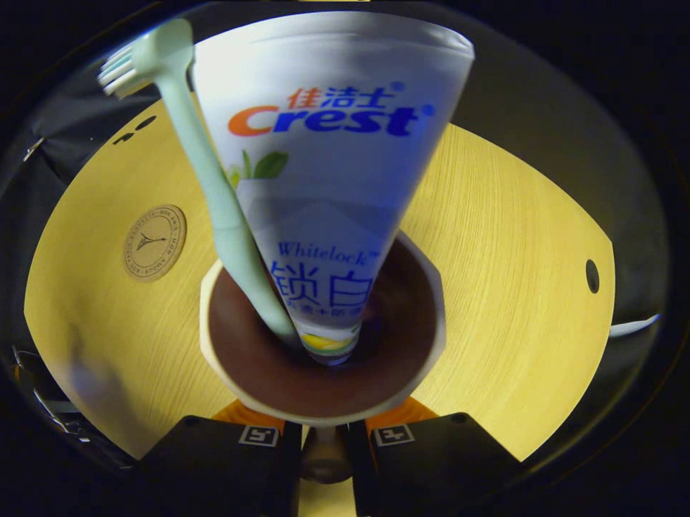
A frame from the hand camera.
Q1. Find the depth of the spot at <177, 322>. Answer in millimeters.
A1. About 155 millimeters.

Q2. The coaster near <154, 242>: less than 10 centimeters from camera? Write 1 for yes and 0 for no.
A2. 0

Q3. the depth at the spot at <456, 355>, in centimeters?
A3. Close to 16.3 centimeters.

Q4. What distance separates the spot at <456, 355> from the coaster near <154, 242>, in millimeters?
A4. Straight line: 311 millimeters.

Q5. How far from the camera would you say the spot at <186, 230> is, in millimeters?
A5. Depth: 185 millimeters.

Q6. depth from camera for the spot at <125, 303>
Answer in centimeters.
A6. Looks like 15.3 centimeters.

